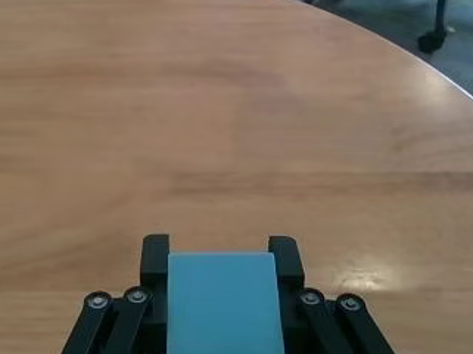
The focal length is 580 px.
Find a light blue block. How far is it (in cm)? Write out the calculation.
Location: (224, 320)
Endpoints: (168, 309), (279, 309)
Span in pixels = 279 - 168 = 111 px
Real span ~ 2.7 cm
Distance from the camera = focal length * real span / span in pixels = 580 * 2.7 / 111 = 14.1 cm
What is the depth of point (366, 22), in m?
1.775
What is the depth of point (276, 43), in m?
0.424
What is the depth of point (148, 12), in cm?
45.8
